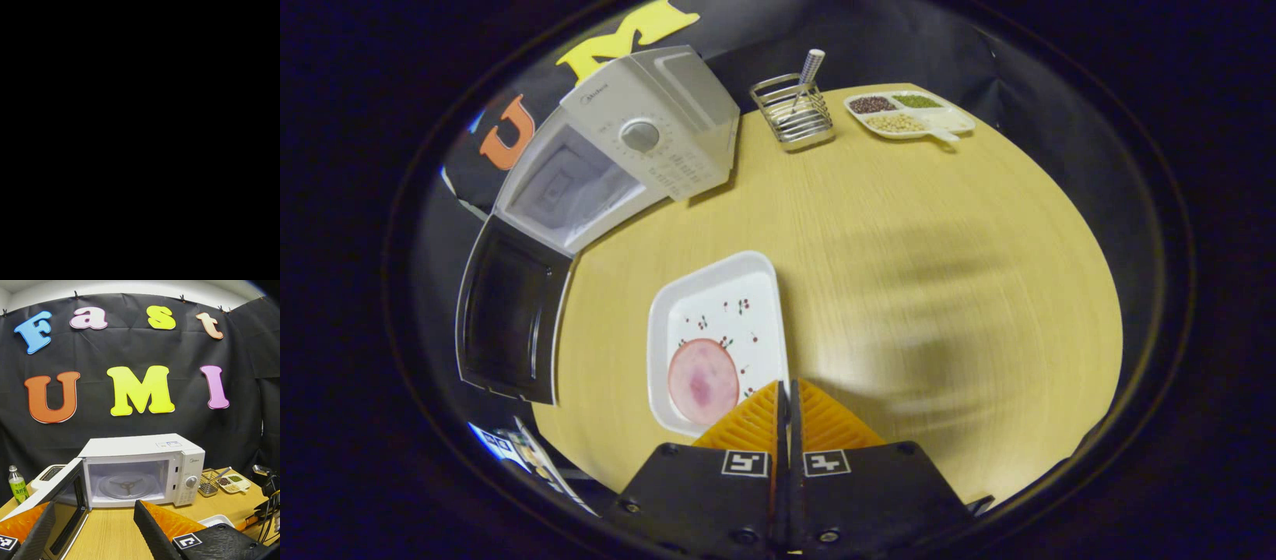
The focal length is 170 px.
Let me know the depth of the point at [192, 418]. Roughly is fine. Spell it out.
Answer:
eighty-seven centimetres
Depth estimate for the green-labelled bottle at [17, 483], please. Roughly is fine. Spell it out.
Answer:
thirty-nine centimetres
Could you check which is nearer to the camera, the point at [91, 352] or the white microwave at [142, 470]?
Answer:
the white microwave at [142, 470]
